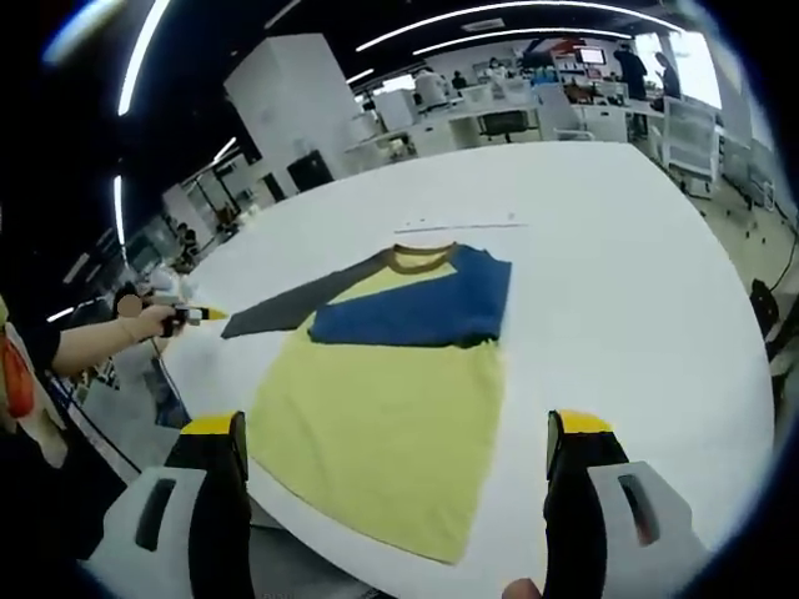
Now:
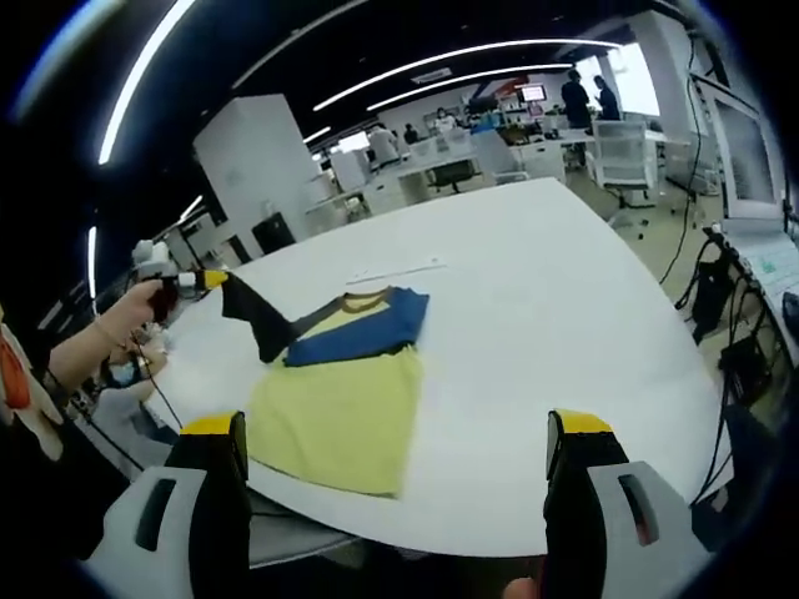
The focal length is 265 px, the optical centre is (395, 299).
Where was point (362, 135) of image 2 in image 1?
[408, 78]
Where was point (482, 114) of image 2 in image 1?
[536, 69]
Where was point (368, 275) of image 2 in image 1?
[425, 224]
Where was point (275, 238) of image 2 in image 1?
[312, 177]
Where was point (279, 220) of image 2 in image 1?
[316, 158]
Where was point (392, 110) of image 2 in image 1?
[440, 56]
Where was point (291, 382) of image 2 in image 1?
[316, 364]
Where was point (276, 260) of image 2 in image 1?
[311, 199]
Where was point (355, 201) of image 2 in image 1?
[398, 143]
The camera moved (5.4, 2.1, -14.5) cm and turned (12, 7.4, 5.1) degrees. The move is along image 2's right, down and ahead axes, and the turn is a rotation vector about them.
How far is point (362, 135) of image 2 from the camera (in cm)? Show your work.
In image 1: (408, 78)
Lens distortion: too large to triangulate
Depth ~ 457.8 cm
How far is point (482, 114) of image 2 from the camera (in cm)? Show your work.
In image 1: (536, 69)
Lens distortion: too large to triangulate
Depth ~ 454.1 cm
